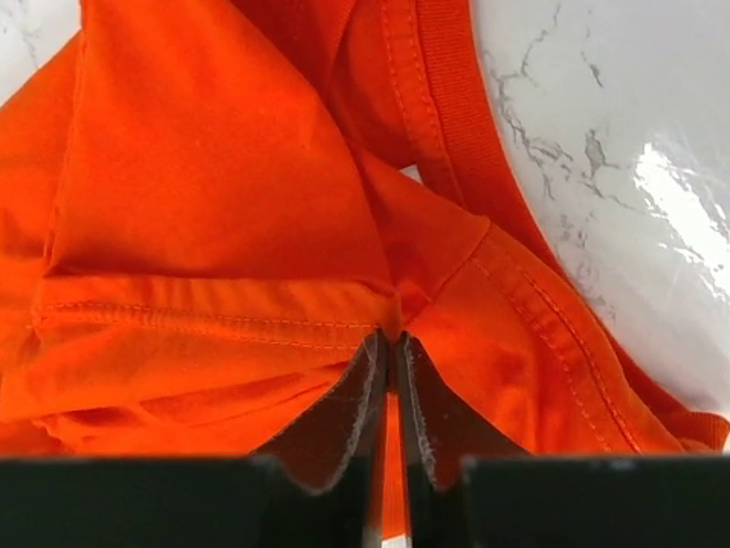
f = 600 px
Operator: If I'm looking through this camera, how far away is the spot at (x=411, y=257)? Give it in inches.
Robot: Depth: 7.0 inches.
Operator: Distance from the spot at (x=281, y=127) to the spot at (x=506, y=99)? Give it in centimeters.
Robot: My estimate is 6.7 centimeters.
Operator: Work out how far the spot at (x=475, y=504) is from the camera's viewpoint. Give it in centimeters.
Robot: Roughly 3.2 centimeters.
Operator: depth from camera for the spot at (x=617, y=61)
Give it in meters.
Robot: Roughly 0.161 meters.
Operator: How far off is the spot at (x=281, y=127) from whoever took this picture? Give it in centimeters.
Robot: I'd estimate 17.8 centimeters.
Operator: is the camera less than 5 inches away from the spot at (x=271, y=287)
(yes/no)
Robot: No
